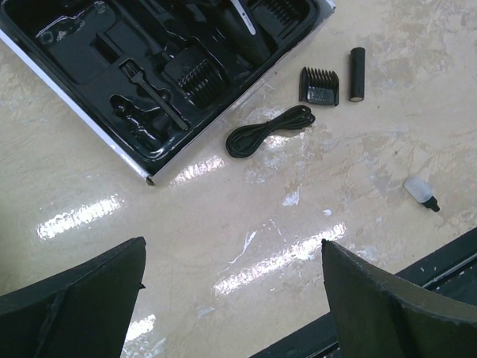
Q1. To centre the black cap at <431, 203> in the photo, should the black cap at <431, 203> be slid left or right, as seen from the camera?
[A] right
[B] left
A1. B

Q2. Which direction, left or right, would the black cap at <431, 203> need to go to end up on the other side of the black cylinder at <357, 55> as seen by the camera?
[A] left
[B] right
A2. A

